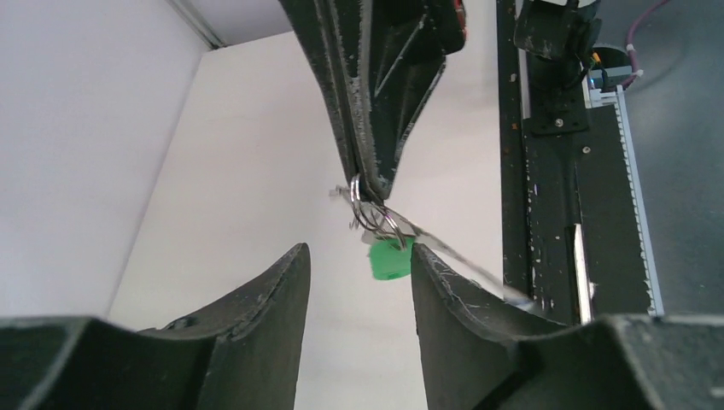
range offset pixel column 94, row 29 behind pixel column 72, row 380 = 65.4 centimetres
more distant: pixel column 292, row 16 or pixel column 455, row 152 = pixel column 455, row 152
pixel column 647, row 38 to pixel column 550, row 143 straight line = 21.4 centimetres
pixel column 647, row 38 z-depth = 52.4 centimetres
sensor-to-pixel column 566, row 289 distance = 43.7 centimetres
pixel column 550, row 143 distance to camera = 51.2 centimetres
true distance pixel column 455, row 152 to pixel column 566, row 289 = 24.5 centimetres
